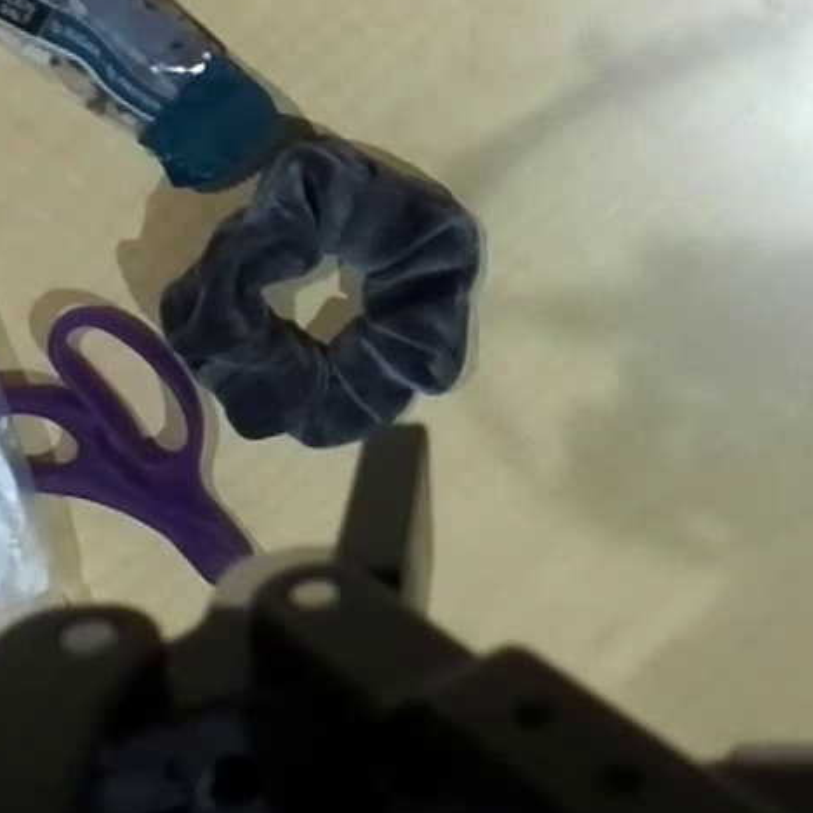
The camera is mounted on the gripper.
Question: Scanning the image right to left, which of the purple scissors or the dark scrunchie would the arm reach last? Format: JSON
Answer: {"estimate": "the purple scissors"}

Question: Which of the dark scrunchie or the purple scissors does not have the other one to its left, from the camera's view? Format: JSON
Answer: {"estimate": "the purple scissors"}

